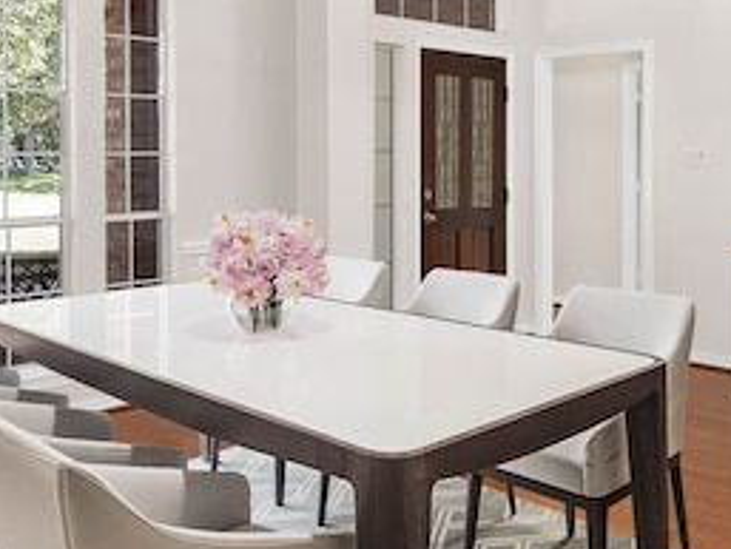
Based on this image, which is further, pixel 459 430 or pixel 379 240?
pixel 379 240

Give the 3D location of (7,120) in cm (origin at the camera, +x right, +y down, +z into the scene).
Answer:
(-166, -73, 424)

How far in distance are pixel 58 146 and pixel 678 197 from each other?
11.7 ft

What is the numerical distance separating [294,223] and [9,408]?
3.01 feet

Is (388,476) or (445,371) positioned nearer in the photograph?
(388,476)

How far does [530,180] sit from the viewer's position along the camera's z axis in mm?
6287

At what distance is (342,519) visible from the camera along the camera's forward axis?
3.44 metres

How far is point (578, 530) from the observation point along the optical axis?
10.8ft

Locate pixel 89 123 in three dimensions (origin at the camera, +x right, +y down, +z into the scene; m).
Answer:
(-1.32, -0.74, 4.39)

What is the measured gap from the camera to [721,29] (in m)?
5.13

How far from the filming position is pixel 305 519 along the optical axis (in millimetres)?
3452

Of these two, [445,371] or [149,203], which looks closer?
[445,371]

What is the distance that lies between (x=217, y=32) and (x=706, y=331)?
3347mm

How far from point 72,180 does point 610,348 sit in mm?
2818

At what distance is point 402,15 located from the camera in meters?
5.47

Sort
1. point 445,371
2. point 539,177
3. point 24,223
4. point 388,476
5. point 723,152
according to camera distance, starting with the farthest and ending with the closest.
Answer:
point 539,177 > point 723,152 > point 24,223 > point 445,371 > point 388,476

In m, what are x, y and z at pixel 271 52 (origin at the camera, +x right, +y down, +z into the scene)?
(-0.53, -1.26, 5.05)

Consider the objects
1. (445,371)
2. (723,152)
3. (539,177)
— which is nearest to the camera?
(445,371)

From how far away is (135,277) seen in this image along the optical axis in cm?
480

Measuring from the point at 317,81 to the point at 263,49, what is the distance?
1.20 feet

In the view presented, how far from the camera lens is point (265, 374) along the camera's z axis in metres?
2.30

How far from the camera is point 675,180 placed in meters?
5.50

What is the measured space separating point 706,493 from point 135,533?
2.69 metres
